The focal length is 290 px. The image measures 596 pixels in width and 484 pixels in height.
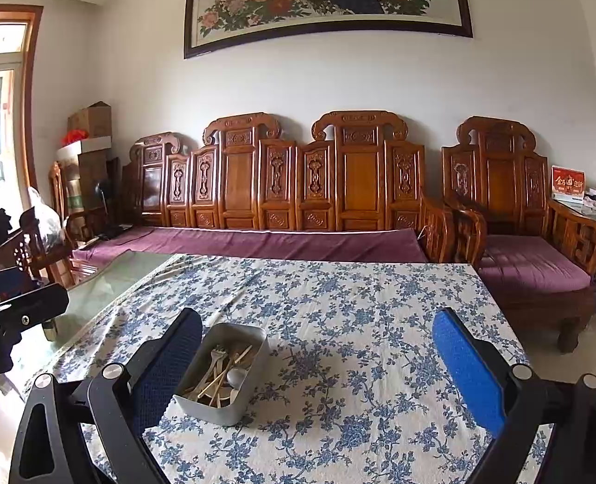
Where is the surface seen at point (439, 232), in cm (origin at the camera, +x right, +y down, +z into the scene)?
(55.4, -3.4, 102.4)

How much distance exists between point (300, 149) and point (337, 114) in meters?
0.29

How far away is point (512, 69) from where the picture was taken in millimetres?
1074

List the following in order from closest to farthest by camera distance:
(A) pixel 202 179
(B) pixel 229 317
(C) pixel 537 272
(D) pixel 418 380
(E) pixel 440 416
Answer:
(E) pixel 440 416, (D) pixel 418 380, (B) pixel 229 317, (C) pixel 537 272, (A) pixel 202 179

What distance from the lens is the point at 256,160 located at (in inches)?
62.85

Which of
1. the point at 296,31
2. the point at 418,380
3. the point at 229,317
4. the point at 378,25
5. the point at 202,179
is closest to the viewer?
the point at 418,380

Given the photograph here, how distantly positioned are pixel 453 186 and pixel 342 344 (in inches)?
46.82

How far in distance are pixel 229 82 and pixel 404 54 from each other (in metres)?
1.05

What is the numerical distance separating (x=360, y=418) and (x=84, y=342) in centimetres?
66.2

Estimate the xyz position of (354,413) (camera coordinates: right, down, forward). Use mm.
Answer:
(85, 277, 392)

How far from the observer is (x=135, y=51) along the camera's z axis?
5.223 ft

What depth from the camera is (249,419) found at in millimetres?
394

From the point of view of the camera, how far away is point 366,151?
1.44 metres

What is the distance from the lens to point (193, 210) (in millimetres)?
1746

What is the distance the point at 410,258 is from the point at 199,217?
1.28m

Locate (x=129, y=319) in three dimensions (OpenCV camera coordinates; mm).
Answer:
(-457, 211, 652)

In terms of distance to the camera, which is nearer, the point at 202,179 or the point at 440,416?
the point at 440,416

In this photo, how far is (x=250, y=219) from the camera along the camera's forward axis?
1.65 m

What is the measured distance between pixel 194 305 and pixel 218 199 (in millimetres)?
1078

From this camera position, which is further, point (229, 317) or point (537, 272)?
point (537, 272)

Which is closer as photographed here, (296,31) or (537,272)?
(537,272)

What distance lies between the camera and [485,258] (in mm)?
988

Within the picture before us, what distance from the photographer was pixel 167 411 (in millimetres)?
396
